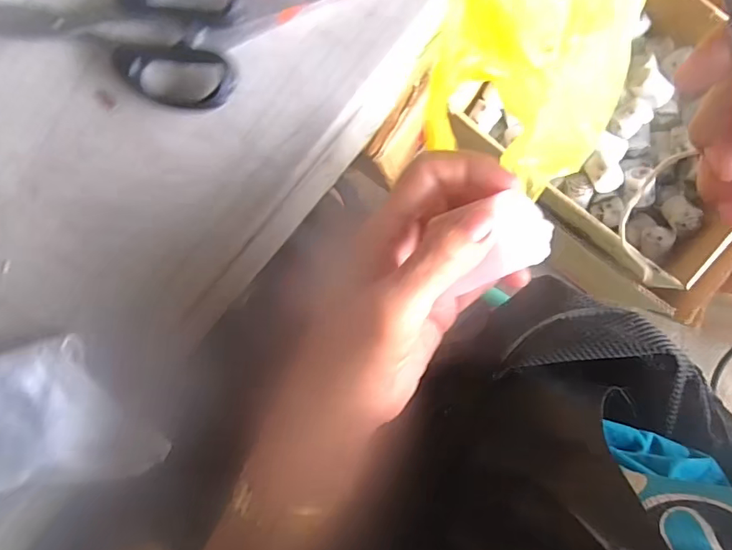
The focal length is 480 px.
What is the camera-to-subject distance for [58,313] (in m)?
0.262

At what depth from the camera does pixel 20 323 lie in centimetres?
26.5

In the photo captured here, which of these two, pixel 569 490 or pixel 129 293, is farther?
pixel 129 293

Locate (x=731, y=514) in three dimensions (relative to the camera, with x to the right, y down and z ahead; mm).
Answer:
(150, 98, 185)

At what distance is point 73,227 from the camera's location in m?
0.261

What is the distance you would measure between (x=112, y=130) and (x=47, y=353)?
0.375 feet

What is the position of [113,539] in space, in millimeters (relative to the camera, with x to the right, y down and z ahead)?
(-202, 213, 410)

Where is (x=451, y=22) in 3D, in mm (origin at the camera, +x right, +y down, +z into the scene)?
(44, -128, 239)

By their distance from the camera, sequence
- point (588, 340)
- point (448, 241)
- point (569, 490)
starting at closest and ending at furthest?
point (448, 241), point (569, 490), point (588, 340)

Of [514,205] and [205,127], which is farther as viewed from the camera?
[205,127]

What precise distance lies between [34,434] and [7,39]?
197 mm

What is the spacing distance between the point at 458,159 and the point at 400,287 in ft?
0.218

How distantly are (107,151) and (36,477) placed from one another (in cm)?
16.8

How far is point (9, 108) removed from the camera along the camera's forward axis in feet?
0.857

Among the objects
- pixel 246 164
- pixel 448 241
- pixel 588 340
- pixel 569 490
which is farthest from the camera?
pixel 588 340

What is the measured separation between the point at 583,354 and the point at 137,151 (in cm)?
29.9

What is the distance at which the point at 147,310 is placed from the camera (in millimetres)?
256

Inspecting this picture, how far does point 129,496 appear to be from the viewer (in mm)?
417

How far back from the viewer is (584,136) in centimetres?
34.7

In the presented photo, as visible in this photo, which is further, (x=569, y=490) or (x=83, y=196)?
(x=83, y=196)

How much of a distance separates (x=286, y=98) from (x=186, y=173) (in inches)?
2.51

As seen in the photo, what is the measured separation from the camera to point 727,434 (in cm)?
32.4

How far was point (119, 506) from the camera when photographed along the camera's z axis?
41.5cm
